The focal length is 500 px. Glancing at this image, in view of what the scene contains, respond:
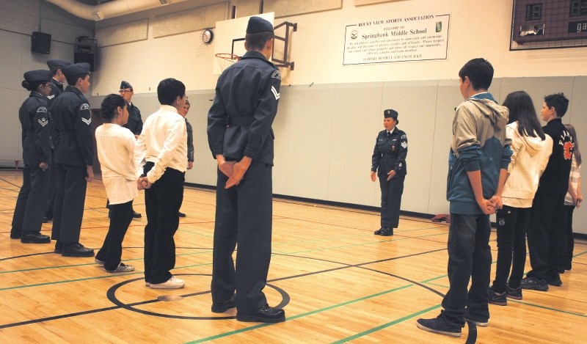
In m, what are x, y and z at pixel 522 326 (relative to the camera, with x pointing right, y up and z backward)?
(1.57, -1.06, -3.46)

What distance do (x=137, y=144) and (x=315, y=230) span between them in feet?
14.2

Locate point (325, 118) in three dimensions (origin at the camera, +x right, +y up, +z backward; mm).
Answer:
(769, 1291, -12141)

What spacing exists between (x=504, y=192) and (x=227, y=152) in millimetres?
2211

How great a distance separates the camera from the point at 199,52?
592 inches

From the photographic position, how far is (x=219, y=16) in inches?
568

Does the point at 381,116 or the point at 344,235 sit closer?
the point at 344,235

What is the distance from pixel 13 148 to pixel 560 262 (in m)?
16.6

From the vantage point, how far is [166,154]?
367cm

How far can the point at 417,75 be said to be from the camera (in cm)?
1072

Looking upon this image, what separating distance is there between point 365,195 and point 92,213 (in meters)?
5.89

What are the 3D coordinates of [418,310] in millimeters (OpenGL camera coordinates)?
(918, -1017, -3695)

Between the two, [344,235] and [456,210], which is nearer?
[456,210]

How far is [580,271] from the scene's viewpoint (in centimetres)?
575

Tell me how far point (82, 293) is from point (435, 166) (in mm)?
8156

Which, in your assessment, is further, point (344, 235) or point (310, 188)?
point (310, 188)

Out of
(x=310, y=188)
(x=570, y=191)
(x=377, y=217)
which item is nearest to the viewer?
(x=570, y=191)

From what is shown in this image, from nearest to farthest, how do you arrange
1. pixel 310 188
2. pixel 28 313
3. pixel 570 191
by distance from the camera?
pixel 28 313 < pixel 570 191 < pixel 310 188

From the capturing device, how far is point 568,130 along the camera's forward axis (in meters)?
4.93

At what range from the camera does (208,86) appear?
48.7 feet

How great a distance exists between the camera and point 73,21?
17922 mm

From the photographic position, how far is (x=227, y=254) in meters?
3.27

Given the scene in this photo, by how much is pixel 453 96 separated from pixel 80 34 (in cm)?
1400
